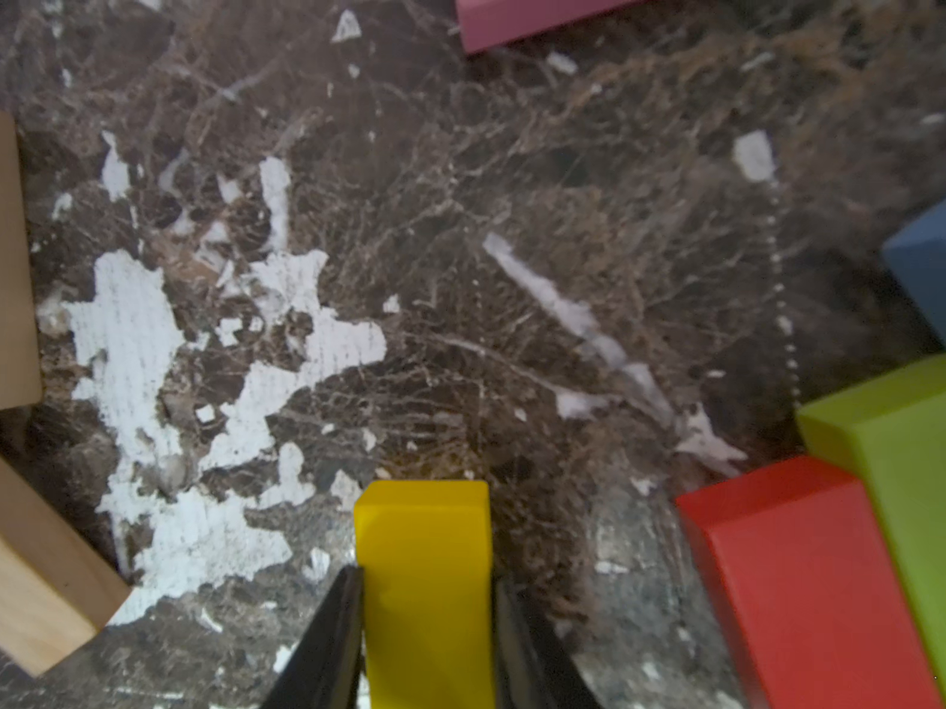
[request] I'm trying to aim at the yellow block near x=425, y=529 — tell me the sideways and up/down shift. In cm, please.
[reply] 0 cm to the left, then 2 cm up
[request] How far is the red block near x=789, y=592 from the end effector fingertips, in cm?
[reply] about 7 cm
